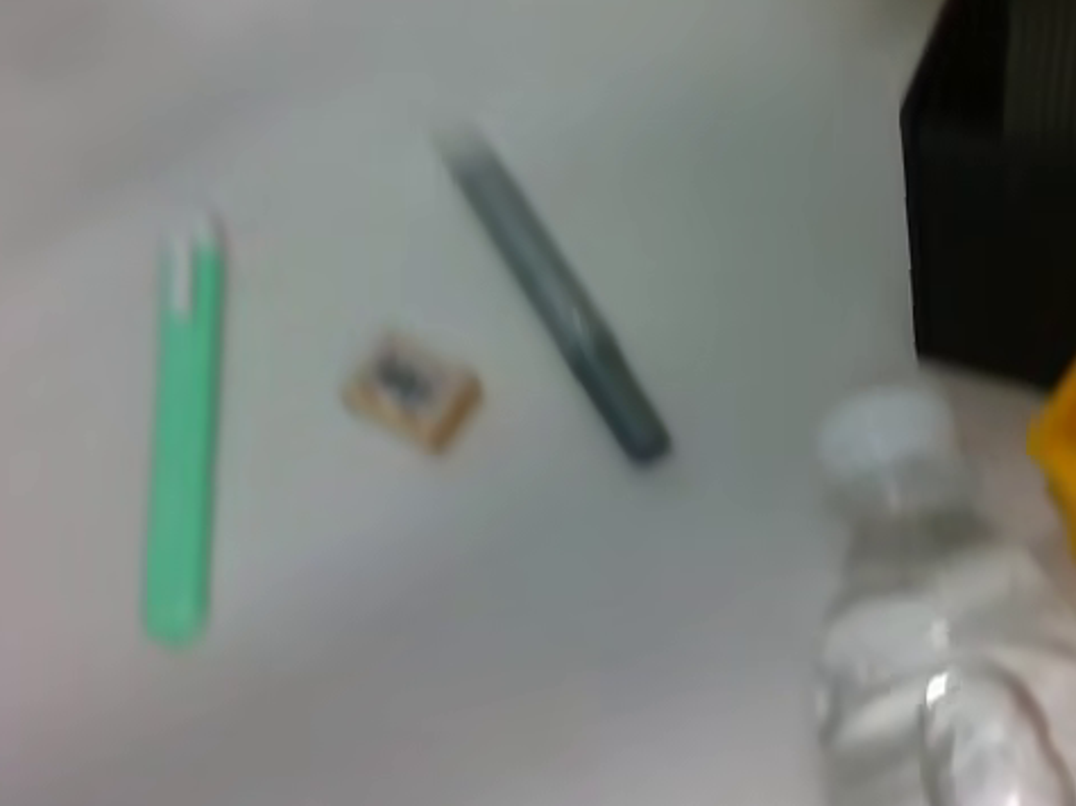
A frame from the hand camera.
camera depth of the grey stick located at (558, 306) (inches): 14.1
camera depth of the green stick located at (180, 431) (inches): 14.5
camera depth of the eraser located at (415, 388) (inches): 13.9
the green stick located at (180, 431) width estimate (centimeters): 1.7
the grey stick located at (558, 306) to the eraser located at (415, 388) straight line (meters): 0.042
